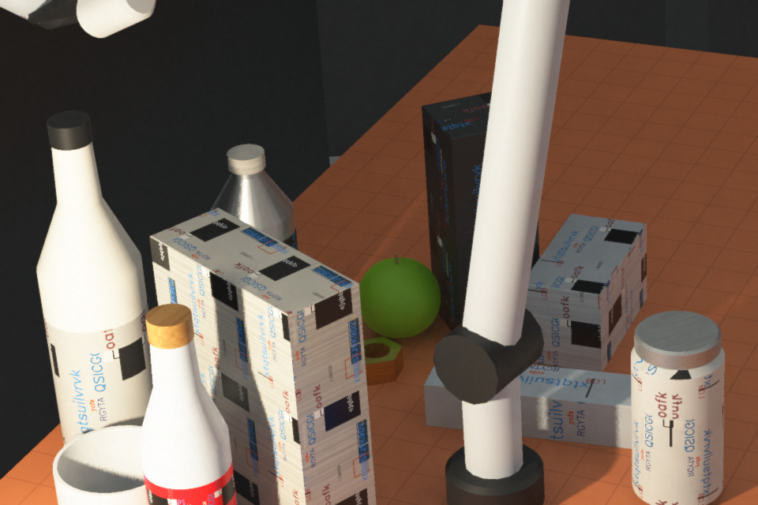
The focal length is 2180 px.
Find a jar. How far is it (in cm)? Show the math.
Position in the image: (677, 409)
Opposite edges: (632, 407), (723, 407)
Size in the image = 723 − 632 = 91 px
Physical size ≈ 6.5 cm
Depth = focal length × physical size / size in the image = 2180 × 6.5 / 91 = 155.7 cm
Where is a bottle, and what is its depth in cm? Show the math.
Position in the image: (91, 294)
Opposite edges: (65, 111), (114, 425)
Size in the image = √((114 − 65)² + (425 − 111)²) = 318 px
Physical size ≈ 23.8 cm
Depth = focal length × physical size / size in the image = 2180 × 23.8 / 318 = 163.2 cm
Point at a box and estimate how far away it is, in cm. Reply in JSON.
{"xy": [275, 359], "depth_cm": 144.8}
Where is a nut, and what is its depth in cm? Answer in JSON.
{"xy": [382, 360], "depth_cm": 175.1}
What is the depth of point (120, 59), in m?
2.133
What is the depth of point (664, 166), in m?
2.069
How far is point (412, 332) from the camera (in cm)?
180.0
